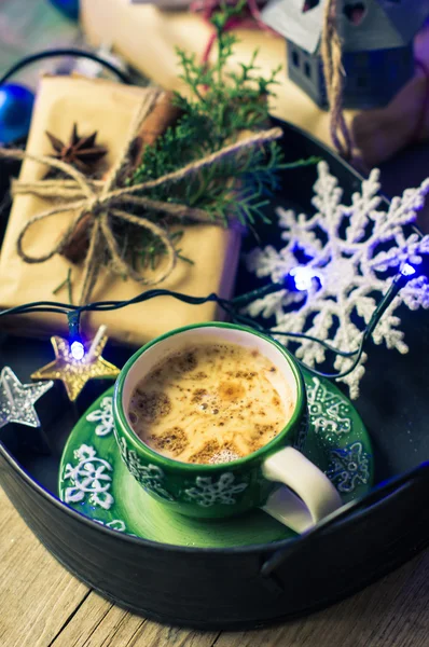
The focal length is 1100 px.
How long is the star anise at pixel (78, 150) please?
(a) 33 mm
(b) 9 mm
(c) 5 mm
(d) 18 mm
a
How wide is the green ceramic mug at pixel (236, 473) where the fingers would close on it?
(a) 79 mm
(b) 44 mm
a
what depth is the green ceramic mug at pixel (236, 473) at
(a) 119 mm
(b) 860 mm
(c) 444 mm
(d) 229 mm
c
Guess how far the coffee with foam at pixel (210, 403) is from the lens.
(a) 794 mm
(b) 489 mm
b
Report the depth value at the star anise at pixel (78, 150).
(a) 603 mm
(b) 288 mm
a
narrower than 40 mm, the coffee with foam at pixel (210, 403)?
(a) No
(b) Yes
a
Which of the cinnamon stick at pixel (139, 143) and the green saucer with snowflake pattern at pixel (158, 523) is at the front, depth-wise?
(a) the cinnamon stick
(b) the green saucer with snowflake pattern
b
